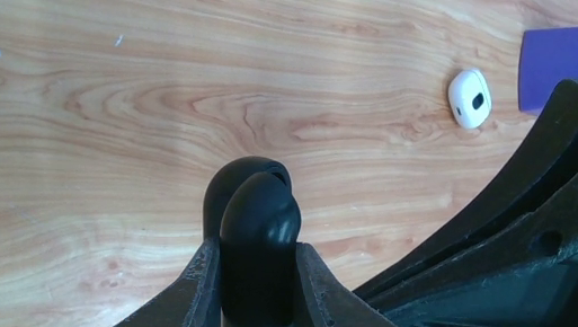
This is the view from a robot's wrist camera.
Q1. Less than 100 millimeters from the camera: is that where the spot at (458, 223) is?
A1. no

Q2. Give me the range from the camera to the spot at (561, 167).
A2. ~148 millimeters

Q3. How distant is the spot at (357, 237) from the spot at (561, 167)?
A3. ~266 millimeters

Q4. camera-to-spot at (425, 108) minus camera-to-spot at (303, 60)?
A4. ~95 millimeters

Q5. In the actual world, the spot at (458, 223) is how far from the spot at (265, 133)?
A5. ~201 millimeters

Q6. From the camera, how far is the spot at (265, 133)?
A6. ~345 millimeters

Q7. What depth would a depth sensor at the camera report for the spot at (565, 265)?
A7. ~142 millimeters

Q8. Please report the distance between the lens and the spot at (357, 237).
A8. ~406 millimeters

